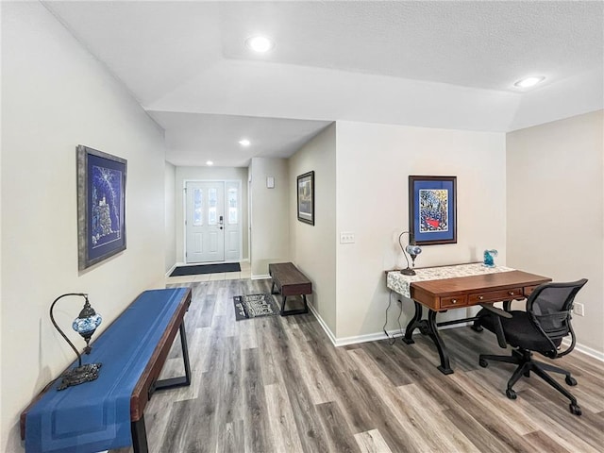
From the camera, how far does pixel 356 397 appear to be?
213cm

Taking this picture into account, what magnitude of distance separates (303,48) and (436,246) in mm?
2519

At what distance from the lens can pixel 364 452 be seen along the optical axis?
1654mm

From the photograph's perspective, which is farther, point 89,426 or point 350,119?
point 350,119

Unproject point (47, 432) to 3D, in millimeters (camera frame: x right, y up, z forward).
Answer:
(-958, -776, 1036)

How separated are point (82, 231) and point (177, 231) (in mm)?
5317

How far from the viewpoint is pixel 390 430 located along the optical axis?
1.82 m

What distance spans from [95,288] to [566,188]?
13.7 ft

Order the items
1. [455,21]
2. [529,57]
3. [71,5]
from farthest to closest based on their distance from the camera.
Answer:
[529,57] → [455,21] → [71,5]

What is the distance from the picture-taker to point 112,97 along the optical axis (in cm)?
183

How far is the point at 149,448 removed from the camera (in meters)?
1.69

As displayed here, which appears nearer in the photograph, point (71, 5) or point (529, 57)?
point (71, 5)

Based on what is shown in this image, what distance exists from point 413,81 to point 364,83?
44cm

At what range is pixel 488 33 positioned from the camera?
5.62ft

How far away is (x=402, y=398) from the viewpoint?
2117mm

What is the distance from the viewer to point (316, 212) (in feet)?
11.7

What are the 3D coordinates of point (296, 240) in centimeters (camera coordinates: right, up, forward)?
(-9, -24, 482)

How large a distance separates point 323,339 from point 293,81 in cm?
260

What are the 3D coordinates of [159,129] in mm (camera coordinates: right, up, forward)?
(-1486, 1006, 2861)

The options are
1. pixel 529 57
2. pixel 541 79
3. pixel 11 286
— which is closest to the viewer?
pixel 11 286

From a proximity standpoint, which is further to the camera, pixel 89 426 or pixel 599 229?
pixel 599 229

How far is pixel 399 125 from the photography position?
300 centimetres

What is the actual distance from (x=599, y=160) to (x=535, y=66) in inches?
47.4
